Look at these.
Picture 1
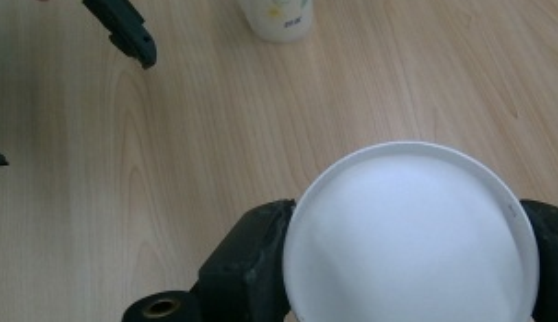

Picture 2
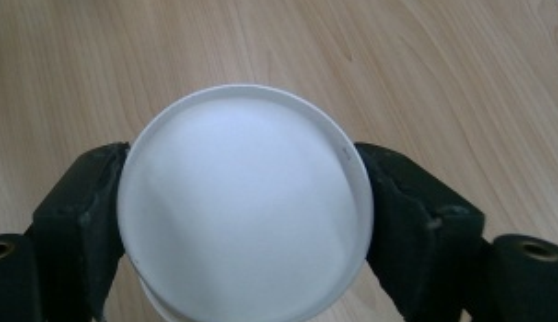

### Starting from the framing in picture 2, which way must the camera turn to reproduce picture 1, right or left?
Left.

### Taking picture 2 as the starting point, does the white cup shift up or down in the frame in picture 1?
Down.

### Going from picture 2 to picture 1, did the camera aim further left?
Yes.

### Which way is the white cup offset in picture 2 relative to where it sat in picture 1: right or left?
Left.

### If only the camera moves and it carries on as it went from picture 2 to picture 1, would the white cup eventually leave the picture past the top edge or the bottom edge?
The bottom edge.

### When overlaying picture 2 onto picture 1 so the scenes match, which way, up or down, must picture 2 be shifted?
Down.

